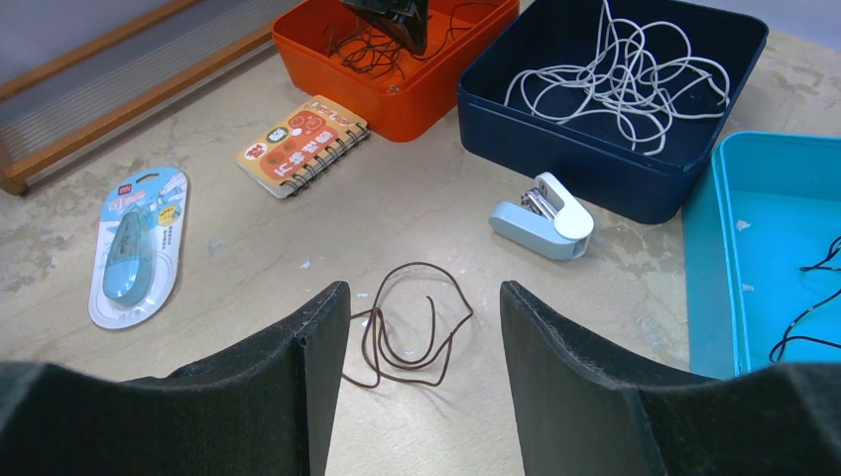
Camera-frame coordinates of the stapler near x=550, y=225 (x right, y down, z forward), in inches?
(3.3, -0.5, 11.5)
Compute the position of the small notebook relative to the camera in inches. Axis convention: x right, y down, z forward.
(-4.1, -3.8, 15.4)
